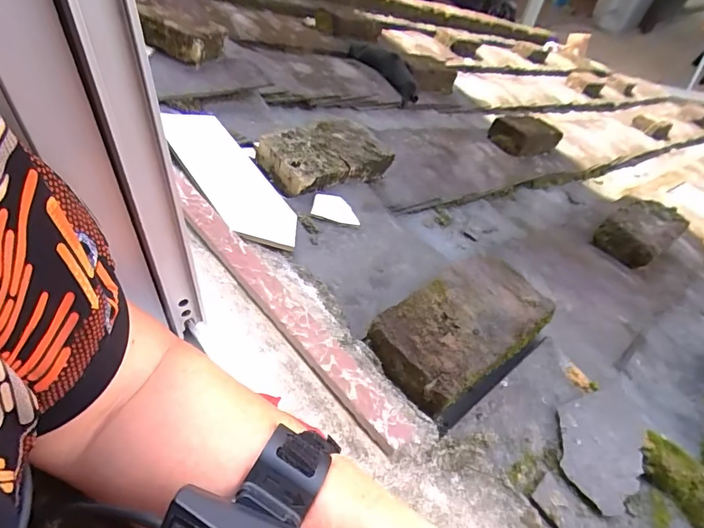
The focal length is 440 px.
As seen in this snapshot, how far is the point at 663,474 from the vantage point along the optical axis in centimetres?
46.2

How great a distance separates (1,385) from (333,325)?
349mm

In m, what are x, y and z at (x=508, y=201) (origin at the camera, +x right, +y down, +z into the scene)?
(0.384, -0.155, 1.121)

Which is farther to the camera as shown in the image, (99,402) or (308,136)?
(308,136)

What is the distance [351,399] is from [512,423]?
180 millimetres

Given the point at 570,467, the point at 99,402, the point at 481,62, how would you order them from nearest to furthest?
the point at 99,402, the point at 570,467, the point at 481,62

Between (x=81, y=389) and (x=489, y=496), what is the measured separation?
342 millimetres

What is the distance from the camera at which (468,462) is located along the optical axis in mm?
412

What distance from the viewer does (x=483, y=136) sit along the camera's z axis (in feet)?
4.153

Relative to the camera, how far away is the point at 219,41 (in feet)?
2.681

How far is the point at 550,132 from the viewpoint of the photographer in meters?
1.286

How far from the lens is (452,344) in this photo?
0.467 metres

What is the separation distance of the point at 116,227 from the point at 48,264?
89 millimetres

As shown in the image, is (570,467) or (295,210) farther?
(295,210)

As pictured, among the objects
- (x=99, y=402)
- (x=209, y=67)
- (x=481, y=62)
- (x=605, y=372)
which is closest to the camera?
(x=99, y=402)

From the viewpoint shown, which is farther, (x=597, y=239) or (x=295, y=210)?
(x=597, y=239)

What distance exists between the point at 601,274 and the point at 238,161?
2.204ft

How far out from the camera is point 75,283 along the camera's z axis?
18.9cm

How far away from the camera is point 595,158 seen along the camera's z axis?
154.1 centimetres

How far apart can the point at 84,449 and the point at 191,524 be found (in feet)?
0.293

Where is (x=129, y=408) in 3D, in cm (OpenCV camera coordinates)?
(-12.2, 7.9, 23.5)

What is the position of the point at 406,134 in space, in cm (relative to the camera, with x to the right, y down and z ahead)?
(12.6, -30.6, 105.1)

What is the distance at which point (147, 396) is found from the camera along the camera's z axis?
0.782 feet
